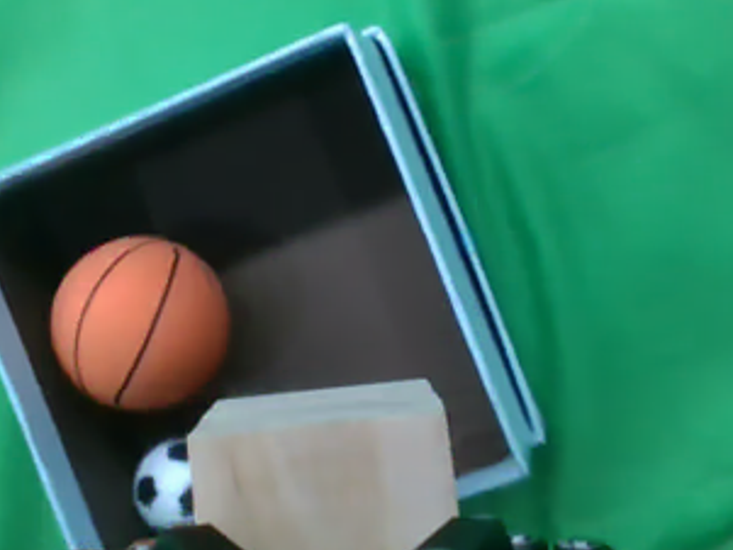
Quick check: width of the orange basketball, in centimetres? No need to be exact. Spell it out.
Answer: Six centimetres
